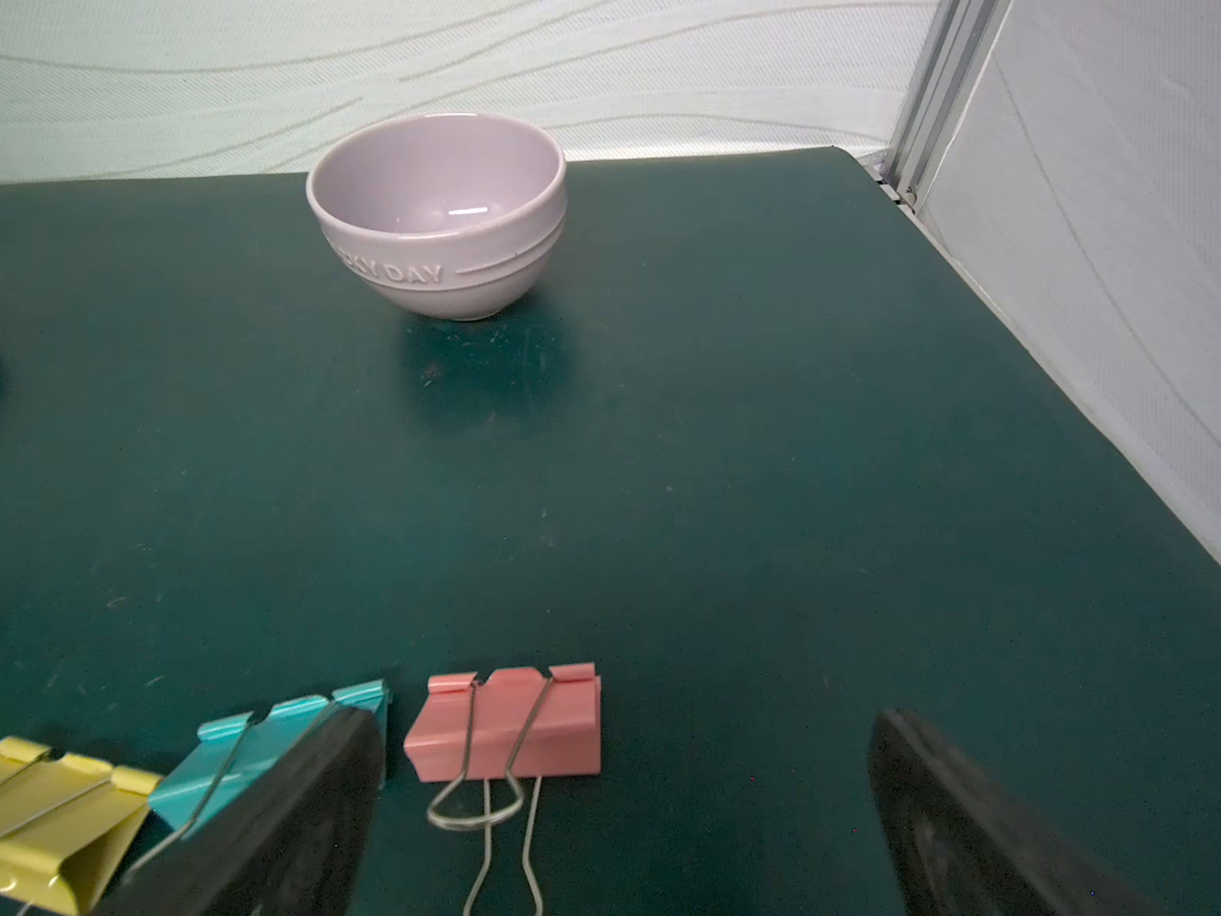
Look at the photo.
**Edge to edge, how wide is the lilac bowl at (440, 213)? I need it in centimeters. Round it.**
11 cm

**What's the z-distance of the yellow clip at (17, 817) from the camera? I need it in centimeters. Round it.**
13 cm

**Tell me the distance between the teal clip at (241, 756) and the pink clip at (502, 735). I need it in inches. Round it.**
3 in

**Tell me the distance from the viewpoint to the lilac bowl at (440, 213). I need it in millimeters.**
298 mm

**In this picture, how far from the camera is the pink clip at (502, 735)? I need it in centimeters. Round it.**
15 cm

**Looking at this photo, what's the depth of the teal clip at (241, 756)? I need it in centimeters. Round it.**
15 cm

